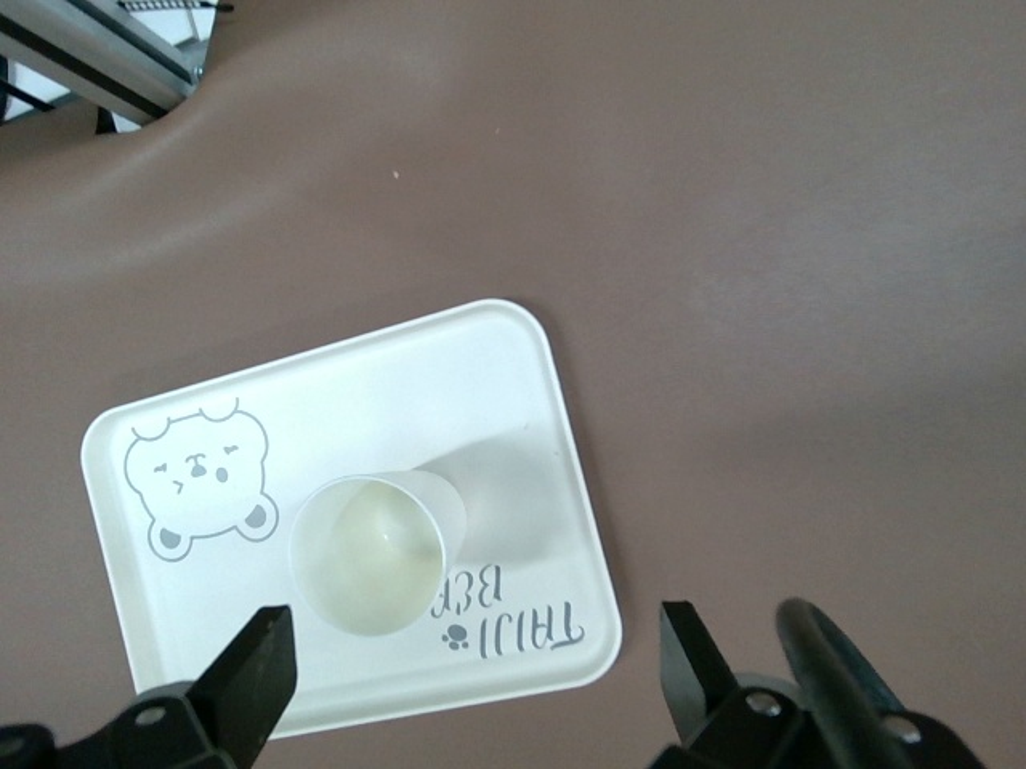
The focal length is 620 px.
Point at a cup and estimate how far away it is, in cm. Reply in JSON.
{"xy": [375, 543], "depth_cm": 37.0}
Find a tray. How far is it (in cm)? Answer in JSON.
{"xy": [201, 471], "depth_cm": 38.8}
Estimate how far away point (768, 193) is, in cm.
33.2
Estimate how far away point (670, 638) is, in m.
0.135
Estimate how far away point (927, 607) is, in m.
0.322
